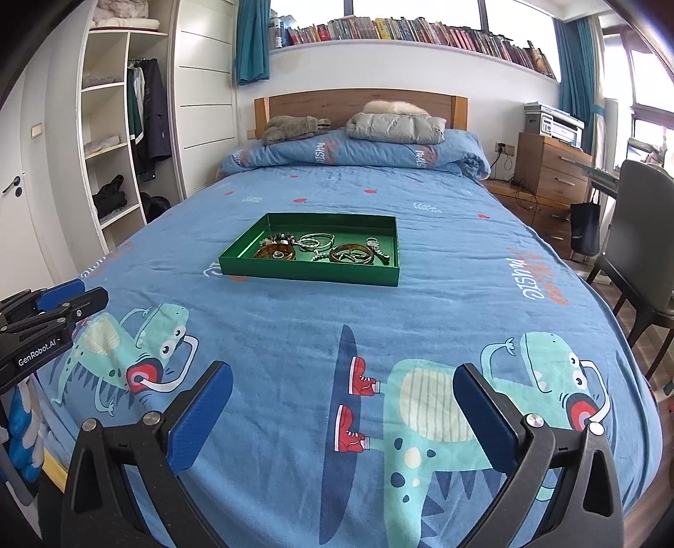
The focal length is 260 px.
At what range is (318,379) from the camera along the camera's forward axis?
26.2 centimetres

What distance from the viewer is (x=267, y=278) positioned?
1.352 ft

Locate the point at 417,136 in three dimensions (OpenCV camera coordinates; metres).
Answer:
(0.396, -0.809, 1.184)

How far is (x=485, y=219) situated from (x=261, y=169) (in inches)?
50.30

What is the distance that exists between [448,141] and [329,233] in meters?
1.14

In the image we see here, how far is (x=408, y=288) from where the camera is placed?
1.257ft

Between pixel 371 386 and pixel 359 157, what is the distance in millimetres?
1298

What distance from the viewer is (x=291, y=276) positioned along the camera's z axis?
0.40 metres

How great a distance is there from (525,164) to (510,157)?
157 mm

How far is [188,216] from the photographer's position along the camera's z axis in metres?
0.75

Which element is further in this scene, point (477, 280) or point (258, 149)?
point (258, 149)

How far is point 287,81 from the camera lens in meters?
1.48

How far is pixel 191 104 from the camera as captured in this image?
1.17 meters

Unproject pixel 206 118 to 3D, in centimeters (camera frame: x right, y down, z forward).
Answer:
(-96.9, -119.8, 136.3)

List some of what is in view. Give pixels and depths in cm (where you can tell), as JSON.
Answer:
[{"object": "amber bangle", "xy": [274, 251]}, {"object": "watch", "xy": [375, 246], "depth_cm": 47.4}, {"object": "tray", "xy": [307, 271], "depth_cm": 39.5}]

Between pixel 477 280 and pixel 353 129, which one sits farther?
pixel 353 129

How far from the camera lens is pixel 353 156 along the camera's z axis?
4.179 feet

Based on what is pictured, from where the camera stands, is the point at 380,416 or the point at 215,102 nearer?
the point at 380,416
